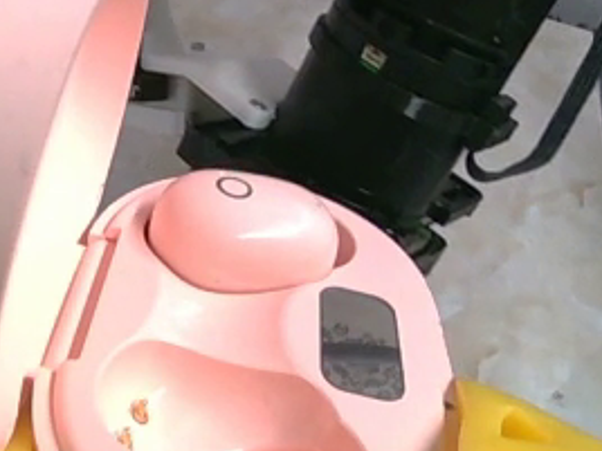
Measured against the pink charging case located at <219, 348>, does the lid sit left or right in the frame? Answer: Left
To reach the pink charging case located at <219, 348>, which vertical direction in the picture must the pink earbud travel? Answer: Down
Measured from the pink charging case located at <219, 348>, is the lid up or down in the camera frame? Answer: Up
